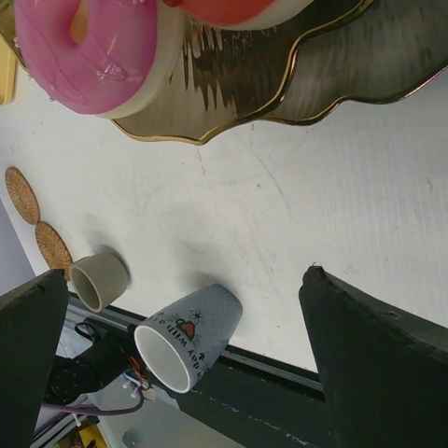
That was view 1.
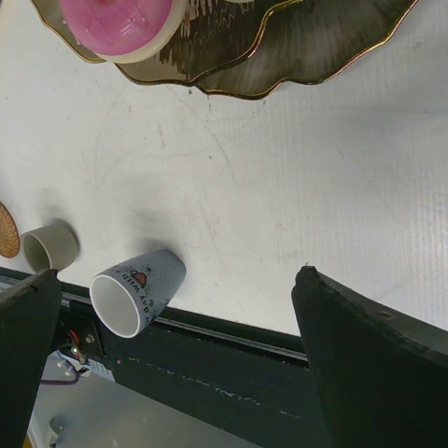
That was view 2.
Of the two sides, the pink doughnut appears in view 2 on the left.
